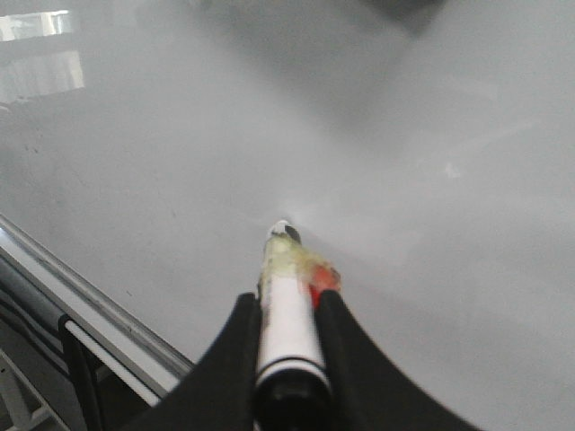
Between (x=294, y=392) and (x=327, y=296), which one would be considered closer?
(x=294, y=392)

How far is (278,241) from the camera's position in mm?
141

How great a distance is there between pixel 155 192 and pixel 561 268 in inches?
8.72

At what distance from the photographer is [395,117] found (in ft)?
0.533

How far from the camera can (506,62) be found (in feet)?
0.442

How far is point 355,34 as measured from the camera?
0.527ft

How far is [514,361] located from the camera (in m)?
0.167

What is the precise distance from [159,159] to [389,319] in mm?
161

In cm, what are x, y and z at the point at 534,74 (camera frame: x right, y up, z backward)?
(7.2, 3.9, -13.1)

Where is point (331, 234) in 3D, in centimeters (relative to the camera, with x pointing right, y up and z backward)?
(1.8, -1.3, -20.1)

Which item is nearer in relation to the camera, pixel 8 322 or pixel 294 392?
pixel 294 392

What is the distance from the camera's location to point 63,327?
51.8 centimetres

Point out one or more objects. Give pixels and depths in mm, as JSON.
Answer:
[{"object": "white marker", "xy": [287, 327], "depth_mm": 91}, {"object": "board", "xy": [404, 180], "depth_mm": 168}]

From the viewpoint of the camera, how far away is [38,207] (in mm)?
428

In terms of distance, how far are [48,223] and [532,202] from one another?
420 mm

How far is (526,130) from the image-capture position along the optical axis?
0.138 meters

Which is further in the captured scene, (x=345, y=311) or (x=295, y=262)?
(x=295, y=262)

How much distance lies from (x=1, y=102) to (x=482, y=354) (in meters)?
0.430
